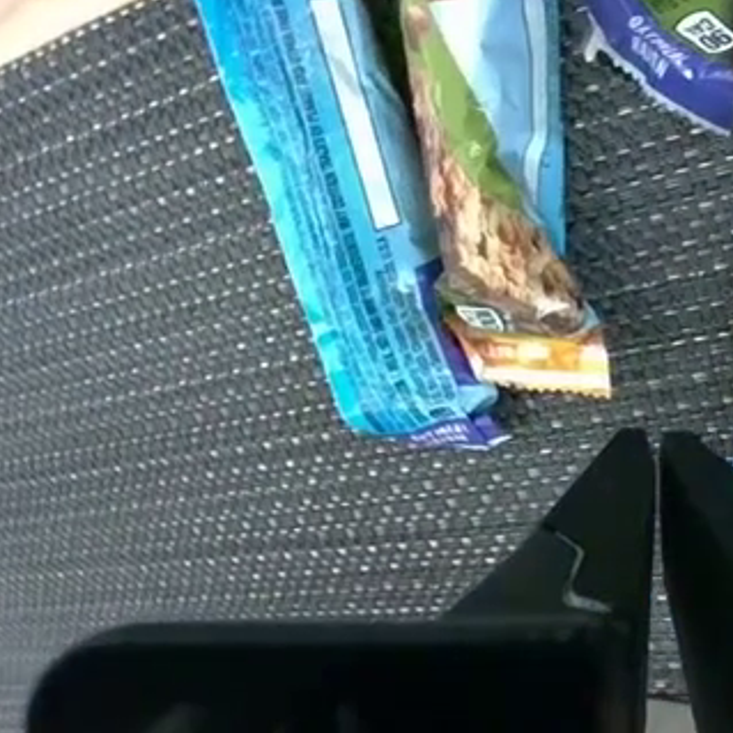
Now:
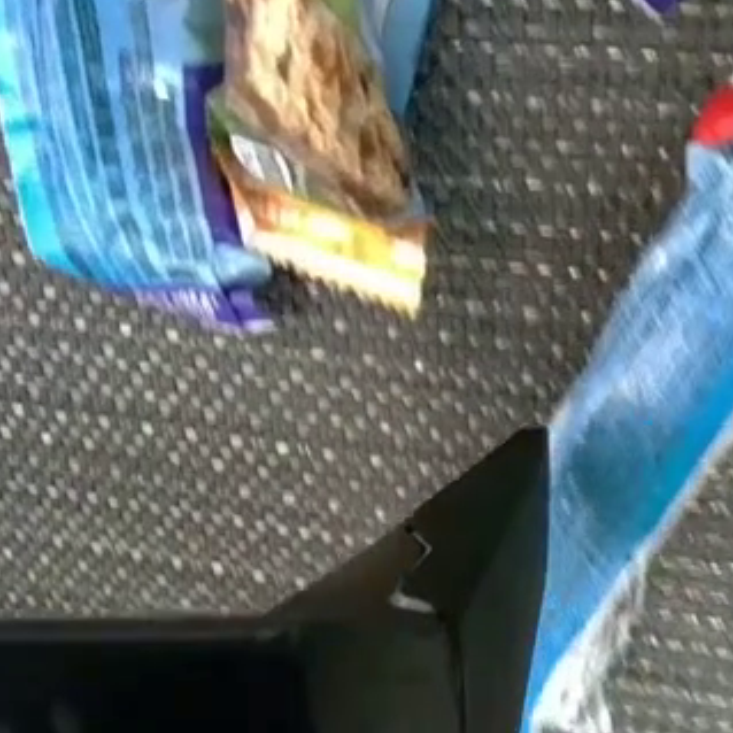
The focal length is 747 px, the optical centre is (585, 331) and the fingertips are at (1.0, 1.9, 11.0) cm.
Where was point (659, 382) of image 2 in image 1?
out of view
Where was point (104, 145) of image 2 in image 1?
[378, 336]
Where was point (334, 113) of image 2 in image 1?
[521, 270]
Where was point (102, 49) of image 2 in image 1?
[366, 273]
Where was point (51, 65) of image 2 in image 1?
[340, 293]
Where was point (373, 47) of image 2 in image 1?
[534, 216]
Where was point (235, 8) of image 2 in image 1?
[443, 220]
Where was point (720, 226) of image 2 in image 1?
out of view
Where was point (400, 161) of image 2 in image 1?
[572, 289]
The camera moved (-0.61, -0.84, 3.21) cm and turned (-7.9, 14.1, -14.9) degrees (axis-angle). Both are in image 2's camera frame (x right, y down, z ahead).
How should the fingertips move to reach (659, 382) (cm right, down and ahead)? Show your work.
In image 1: out of view, so can't triangulate
Estimated depth ≈ 9.8 cm
Right of the camera = (x − centre x) × depth / focal length = (659 − 585) × 9.8 / 747 = 1.0 cm
Down from the camera = (y − centre y) × depth / focal length = (382 − 331) × 9.8 / 747 = 0.7 cm
From the fingertips = (right, down, depth) − fingertips = (1.0, 0.7, 9.8) − (1.0, 1.9, 11.0) = (0.0, -1.2, -1.2) cm
Between the fingers? maybe
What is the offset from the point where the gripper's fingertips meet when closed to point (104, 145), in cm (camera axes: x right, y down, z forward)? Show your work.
In image 1: (378, 336)
Lens distortion: small
With the camera's turn undone = (378, 336) rotated by (7.9, -14.1, 14.9) degrees = (179, 142)
Disparity in x = 179 − 104 = 75 px
Pixels from centre = 179 − 585 = -406 px
Depth = (focal length × move right − pixels from centre × move ahead) / disparity = (747 × (-0.61) − (-406) × 3.21) / 75 = (-455.67 − (-1303.26)) / 75 = 847.59 / 75 = 11.3 cm
Right of the camera = (x − centre x) × depth / focal length = (104 − 585) × 11.3 / 747 = -7.3 cm
Down from the camera = (y − centre y) × depth / focal length = (145 − 331) × 11.3 / 747 = -2.8 cm
From the fingertips = (right, down, depth) − fingertips = (-7.3, -2.8, 11.3) − (1.0, 1.9, 11.0) = (-8.3, -4.7, 0.3) cm
Between the fingers? no
